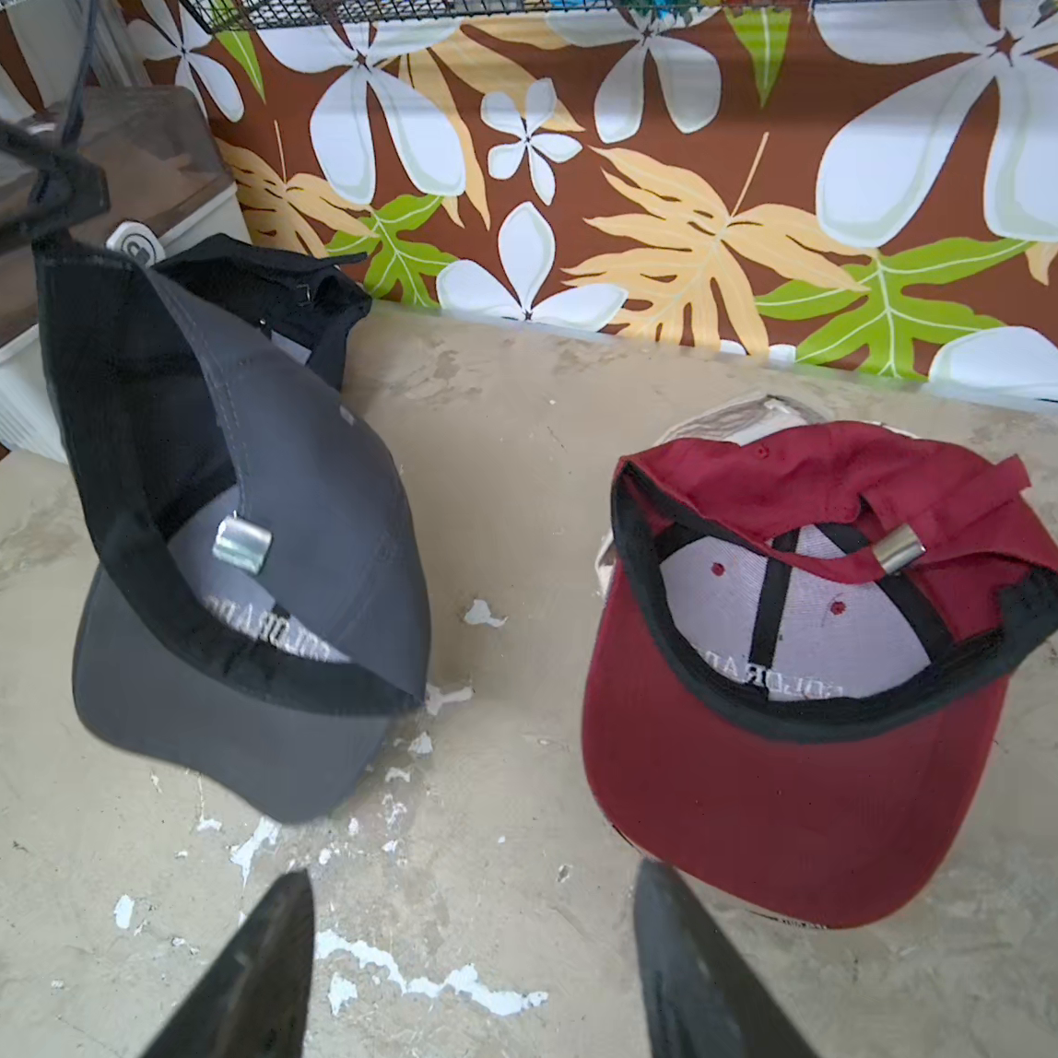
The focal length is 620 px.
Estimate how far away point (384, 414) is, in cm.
60.8
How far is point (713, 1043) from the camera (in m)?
0.067
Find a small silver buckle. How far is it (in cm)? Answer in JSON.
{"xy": [243, 543], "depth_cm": 26.5}
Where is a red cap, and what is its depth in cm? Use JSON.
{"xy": [845, 578], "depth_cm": 32.8}
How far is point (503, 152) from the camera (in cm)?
58.9
